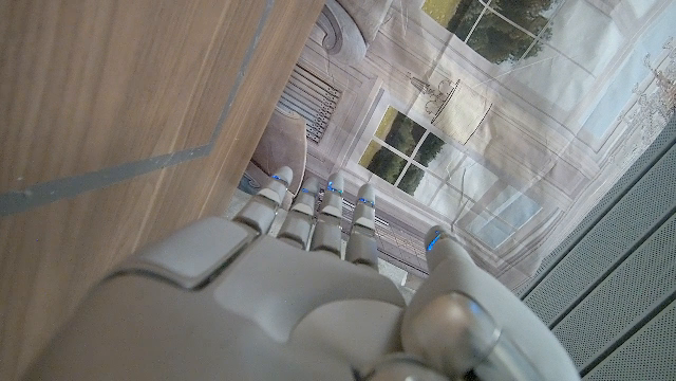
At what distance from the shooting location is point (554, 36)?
51.0 cm

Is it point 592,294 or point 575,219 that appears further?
point 592,294

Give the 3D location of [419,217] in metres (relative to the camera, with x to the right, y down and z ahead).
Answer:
(0.238, 0.053, 0.721)

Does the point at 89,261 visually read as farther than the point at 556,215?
No

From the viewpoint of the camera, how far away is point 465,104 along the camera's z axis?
0.593 metres

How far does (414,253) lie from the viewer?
746 mm

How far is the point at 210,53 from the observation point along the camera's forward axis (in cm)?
24.5

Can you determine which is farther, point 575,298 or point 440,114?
point 575,298

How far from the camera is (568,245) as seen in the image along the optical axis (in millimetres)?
1282

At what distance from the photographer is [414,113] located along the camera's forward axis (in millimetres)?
615

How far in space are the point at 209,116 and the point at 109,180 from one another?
13.7cm

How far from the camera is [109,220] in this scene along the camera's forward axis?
0.233m

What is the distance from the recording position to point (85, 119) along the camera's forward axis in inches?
6.25

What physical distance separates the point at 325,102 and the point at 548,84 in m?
0.523

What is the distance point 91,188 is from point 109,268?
0.437 feet

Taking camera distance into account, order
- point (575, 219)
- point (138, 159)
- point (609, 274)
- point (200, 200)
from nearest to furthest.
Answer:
1. point (138, 159)
2. point (200, 200)
3. point (575, 219)
4. point (609, 274)

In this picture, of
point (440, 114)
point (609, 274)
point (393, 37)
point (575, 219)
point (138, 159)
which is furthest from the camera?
point (609, 274)

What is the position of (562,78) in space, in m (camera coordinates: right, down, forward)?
(0.499, -0.251, 0.533)

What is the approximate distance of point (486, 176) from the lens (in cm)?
65.4

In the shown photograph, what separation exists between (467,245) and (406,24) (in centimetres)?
60.4

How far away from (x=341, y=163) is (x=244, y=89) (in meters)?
0.334

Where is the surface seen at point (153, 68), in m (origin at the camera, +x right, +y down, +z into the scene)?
(-0.151, -0.096, 0.188)

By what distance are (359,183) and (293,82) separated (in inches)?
11.82
